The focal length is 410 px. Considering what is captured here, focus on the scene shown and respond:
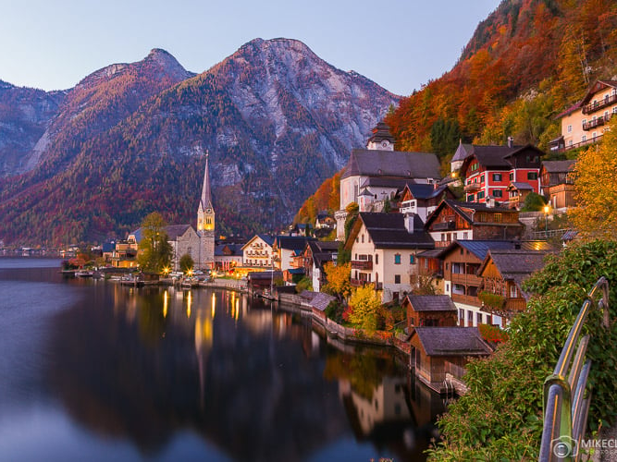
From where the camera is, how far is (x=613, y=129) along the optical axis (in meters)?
27.8

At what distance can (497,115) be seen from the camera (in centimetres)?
7156

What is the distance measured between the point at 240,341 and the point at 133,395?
1508cm

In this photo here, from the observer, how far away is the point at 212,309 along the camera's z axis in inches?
2381

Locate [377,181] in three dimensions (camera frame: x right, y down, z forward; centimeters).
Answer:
(1217, -868, 7163)

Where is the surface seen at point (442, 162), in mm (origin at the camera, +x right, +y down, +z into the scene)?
(25352, -13028, 77446)

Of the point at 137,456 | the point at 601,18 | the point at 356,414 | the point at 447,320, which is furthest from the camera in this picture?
the point at 601,18

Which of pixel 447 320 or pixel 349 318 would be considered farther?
pixel 349 318

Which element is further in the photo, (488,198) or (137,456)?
(488,198)

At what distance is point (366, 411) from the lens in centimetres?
2442

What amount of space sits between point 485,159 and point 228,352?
36.4 m

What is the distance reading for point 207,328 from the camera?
47.5 metres

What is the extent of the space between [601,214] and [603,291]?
18404 mm

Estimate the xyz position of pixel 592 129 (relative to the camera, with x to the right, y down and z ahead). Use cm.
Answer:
(3200, -1141, 4657)

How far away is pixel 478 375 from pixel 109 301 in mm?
69189

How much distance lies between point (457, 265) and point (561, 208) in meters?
13.9

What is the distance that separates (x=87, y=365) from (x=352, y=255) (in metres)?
28.4

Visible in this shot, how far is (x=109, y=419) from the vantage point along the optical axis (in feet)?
78.8

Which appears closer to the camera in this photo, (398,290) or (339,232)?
(398,290)

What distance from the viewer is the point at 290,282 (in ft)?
238

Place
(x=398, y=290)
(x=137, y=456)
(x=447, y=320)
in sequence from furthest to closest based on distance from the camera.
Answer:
1. (x=398, y=290)
2. (x=447, y=320)
3. (x=137, y=456)

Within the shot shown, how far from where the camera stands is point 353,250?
153 ft

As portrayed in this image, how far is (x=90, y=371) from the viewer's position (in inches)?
1271
